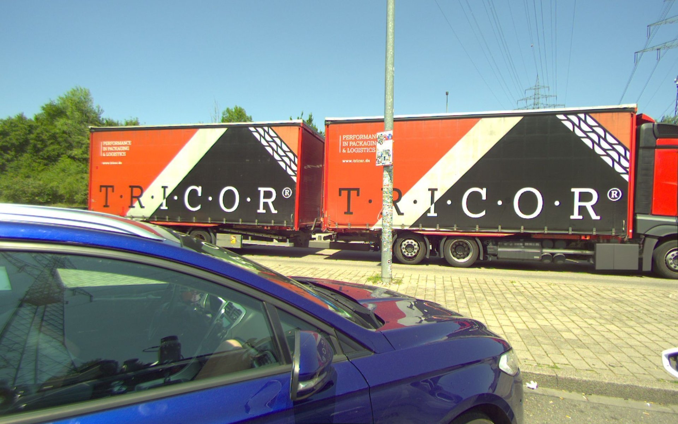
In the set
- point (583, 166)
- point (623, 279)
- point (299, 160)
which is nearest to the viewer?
point (623, 279)

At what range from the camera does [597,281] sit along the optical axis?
7.44m

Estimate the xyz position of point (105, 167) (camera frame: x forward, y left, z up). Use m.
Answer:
(11.87, 8.06, 1.53)

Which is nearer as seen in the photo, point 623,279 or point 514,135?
point 623,279

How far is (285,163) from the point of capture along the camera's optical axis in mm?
10722

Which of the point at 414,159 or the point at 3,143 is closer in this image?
the point at 414,159

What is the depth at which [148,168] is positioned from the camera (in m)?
11.4

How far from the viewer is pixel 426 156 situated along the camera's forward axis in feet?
31.0

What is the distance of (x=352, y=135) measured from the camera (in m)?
9.89

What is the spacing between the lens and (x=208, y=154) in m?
10.8

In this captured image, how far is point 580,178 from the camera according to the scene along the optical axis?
863 cm

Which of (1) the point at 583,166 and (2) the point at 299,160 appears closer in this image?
(1) the point at 583,166

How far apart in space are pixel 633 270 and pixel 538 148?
3912mm

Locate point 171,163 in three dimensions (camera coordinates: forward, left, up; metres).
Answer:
(11.25, 5.50, 1.59)

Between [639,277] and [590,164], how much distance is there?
2743 mm

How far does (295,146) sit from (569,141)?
7.69m

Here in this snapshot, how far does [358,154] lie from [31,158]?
4440cm

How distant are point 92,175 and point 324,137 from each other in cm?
837

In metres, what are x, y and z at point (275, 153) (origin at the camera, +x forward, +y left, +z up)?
(10.46, 2.00, 1.75)

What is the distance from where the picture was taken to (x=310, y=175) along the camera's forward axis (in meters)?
10.1

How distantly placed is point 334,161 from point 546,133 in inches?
219

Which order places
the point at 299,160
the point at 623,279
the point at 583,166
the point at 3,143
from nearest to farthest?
1. the point at 623,279
2. the point at 583,166
3. the point at 299,160
4. the point at 3,143

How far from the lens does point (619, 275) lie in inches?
321
